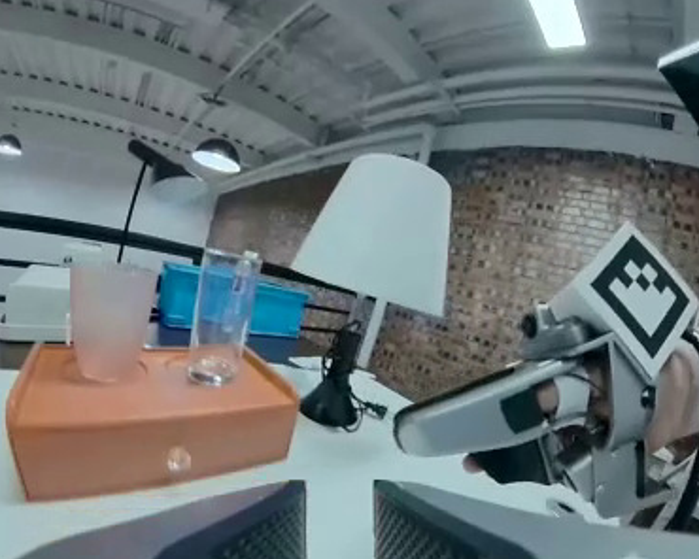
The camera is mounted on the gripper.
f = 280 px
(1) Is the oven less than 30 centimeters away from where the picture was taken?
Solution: The camera can't see the oven from here.
